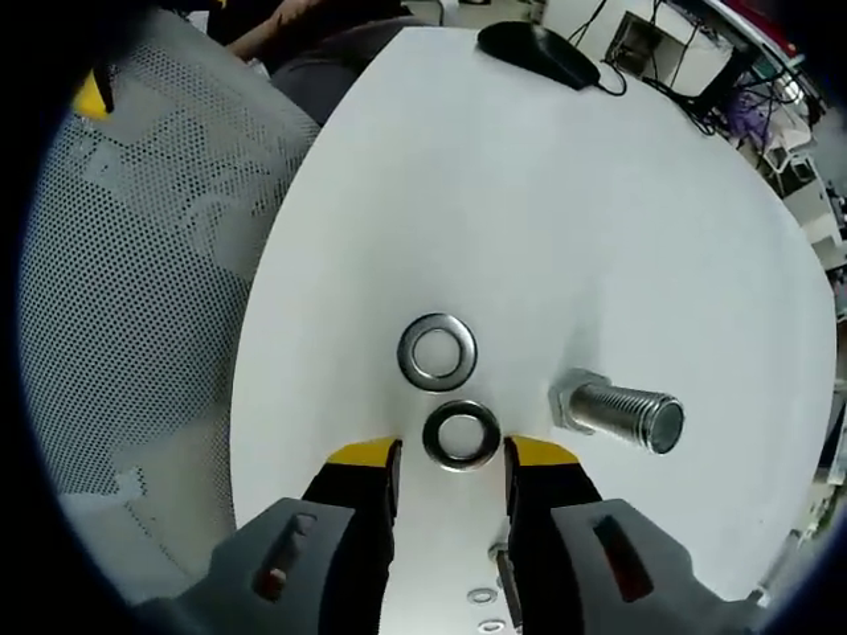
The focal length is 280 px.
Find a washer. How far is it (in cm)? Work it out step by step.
Pixel: (430, 323)
Edge pixels: (397, 353), (477, 353)
Apparent size = 477 − 397 = 80 px
True size ≈ 3.9 cm
Depth = focal length × true size ÷ apparent size = 280 × 3.9 ÷ 80 = 13.7 cm
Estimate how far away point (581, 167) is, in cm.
14.6
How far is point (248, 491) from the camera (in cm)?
12.4
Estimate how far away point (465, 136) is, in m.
0.15
